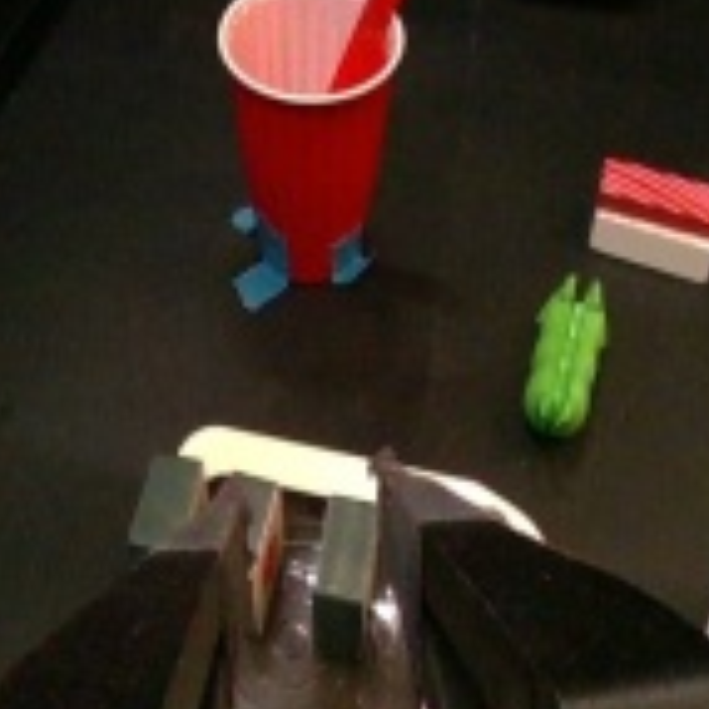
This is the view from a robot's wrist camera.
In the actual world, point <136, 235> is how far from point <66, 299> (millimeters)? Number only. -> 56
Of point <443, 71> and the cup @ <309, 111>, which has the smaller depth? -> cup @ <309, 111>
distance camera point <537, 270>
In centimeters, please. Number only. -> 48.5
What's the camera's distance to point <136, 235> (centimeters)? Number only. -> 49.7
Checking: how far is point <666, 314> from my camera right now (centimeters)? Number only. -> 46.8
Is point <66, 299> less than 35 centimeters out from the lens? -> No
